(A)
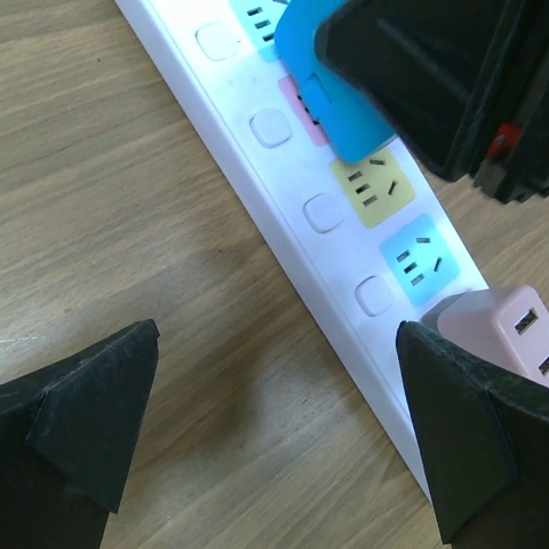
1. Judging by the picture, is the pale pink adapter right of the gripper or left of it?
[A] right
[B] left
A
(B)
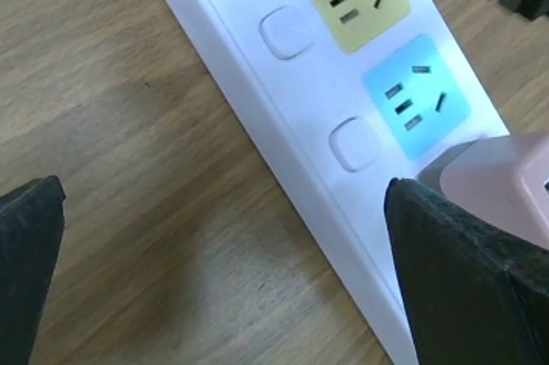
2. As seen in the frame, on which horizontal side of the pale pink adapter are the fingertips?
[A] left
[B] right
A
